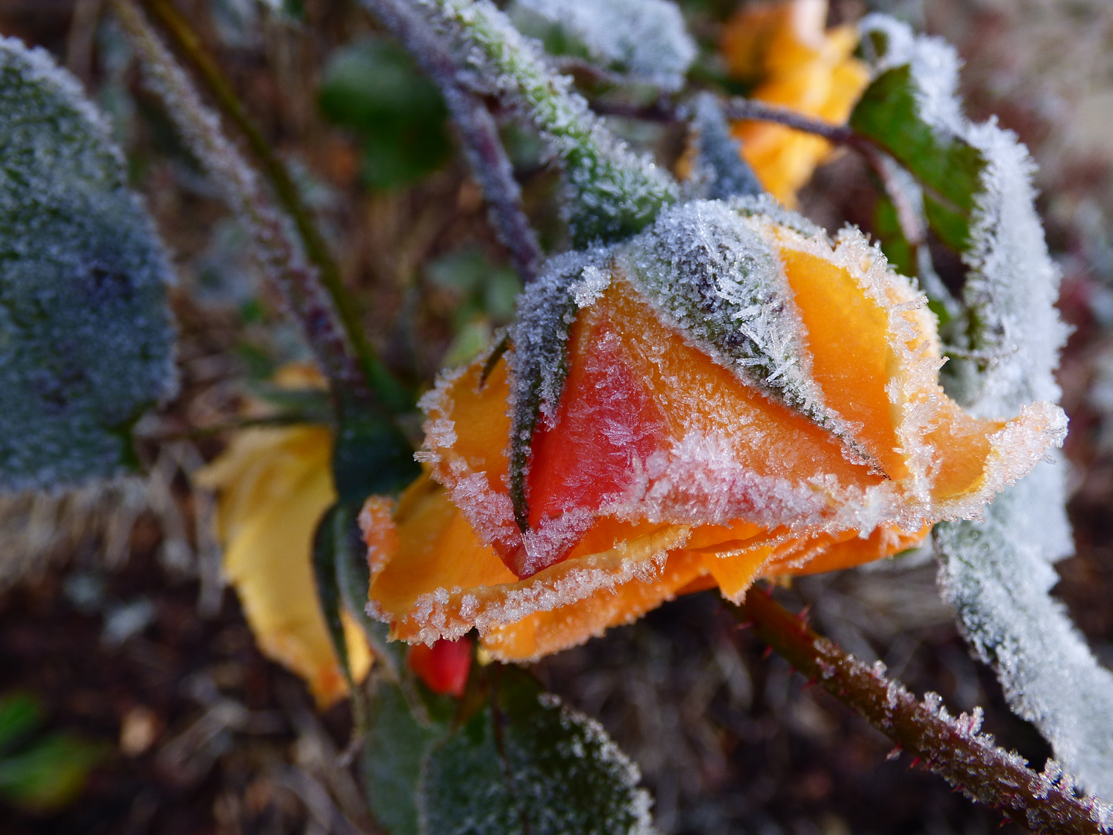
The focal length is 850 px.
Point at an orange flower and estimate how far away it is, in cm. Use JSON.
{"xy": [689, 437], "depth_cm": 7.4}
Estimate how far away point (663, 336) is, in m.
0.08
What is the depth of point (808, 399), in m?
0.08
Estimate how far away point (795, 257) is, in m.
0.08
